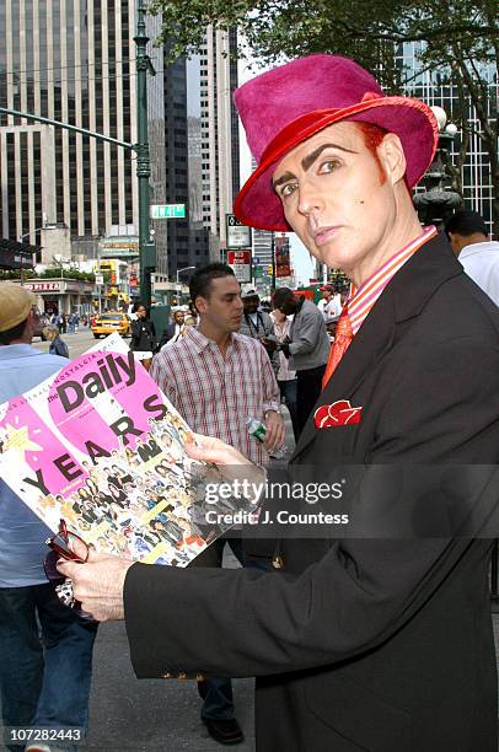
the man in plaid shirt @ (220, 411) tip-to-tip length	1.65m.
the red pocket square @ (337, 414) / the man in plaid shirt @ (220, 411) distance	2.11m.
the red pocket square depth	2.13m.
